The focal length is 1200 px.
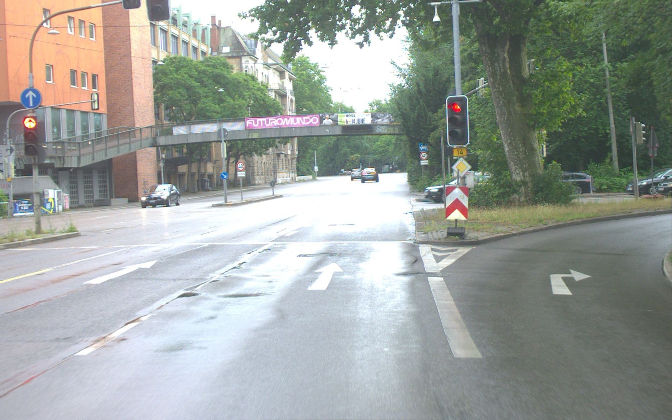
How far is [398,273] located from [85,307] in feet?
20.0

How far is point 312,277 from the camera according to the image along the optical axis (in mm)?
17916

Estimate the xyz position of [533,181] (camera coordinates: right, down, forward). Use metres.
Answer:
(7.42, -0.89, 44.45)

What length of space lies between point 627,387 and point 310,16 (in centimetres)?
3367

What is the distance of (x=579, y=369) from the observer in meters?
9.69

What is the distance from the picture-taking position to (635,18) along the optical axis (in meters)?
21.5

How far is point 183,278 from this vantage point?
59.6 feet

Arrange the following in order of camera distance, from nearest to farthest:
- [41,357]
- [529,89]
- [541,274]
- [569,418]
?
1. [569,418]
2. [41,357]
3. [541,274]
4. [529,89]

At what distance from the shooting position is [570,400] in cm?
831

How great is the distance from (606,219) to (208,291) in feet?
74.6

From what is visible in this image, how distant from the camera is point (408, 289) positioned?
16.3 meters

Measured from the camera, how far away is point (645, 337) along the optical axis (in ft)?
38.5

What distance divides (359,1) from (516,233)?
1583cm

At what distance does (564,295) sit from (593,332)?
13.5 feet

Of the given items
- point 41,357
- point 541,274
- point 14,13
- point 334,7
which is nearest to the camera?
point 41,357

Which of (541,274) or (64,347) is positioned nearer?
(64,347)

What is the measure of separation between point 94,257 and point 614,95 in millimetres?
55597

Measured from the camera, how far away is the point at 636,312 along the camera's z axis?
14.1 meters

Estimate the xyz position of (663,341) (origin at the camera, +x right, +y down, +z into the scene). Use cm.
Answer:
(315, 129, 1147)

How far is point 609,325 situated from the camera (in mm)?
12804

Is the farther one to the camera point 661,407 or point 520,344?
point 520,344

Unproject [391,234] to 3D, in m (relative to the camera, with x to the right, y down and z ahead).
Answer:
(1.46, 0.72, 30.56)

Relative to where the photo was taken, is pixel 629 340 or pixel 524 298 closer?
pixel 629 340
